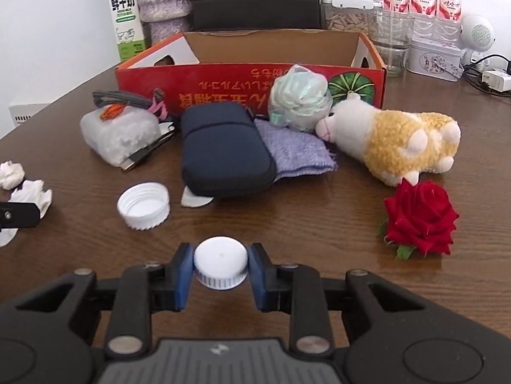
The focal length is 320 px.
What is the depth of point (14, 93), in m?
1.082
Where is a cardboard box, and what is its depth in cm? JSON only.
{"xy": [197, 67], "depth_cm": 34.5}
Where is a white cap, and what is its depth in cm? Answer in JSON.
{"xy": [220, 259], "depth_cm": 12.6}
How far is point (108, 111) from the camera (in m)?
0.309
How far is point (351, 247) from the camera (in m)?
0.201
